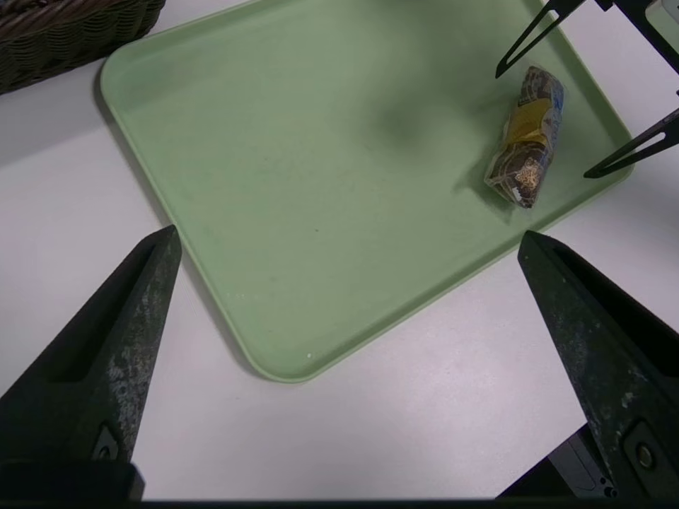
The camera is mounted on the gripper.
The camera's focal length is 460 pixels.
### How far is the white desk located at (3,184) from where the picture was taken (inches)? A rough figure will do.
12

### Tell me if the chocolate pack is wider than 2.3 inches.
No

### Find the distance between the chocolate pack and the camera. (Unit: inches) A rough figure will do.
14

